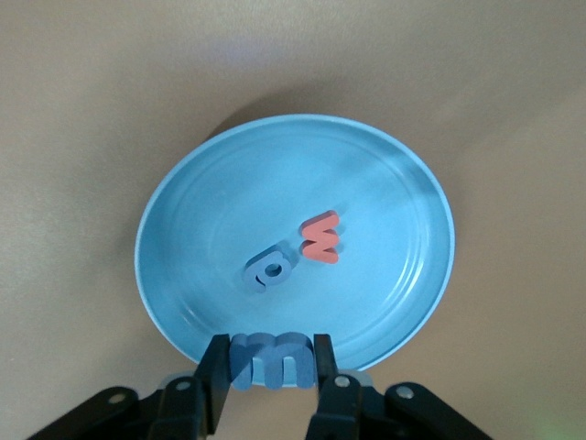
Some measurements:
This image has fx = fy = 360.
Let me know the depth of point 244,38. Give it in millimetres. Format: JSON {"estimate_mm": 183}
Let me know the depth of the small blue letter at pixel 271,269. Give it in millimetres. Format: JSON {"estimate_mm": 238}
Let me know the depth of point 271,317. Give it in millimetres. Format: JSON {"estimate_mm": 257}
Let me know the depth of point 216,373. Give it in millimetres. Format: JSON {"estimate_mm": 131}
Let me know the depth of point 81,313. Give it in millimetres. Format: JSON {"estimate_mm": 247}
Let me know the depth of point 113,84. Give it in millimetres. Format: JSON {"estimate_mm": 187}
